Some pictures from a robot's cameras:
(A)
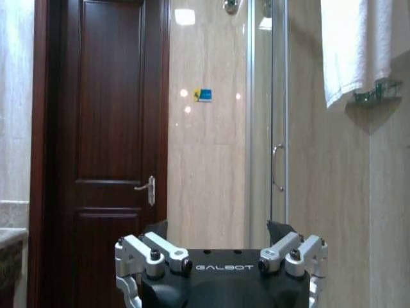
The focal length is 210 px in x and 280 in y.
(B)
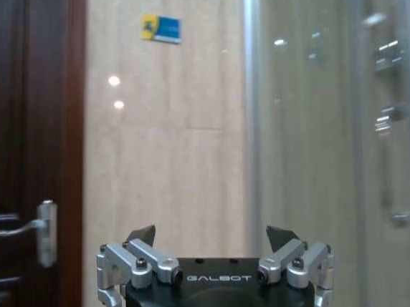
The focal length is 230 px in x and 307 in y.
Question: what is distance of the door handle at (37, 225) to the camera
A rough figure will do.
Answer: 0.7m

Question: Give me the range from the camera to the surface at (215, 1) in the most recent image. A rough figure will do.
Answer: 0.7m

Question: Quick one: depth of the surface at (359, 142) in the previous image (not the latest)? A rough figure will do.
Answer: 1.4m

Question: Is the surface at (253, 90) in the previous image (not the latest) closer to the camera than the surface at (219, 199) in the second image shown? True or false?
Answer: False

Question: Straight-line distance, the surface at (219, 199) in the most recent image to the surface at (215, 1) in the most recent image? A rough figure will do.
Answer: 0.5m

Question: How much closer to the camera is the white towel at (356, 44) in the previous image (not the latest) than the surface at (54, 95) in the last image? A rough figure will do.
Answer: 0.1m

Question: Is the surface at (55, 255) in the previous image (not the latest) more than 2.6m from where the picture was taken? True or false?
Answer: False

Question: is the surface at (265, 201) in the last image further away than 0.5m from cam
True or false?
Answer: True

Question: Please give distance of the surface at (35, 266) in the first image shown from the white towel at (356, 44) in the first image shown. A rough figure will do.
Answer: 1.7m

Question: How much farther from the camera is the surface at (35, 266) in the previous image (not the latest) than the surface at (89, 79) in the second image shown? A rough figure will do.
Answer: 0.6m

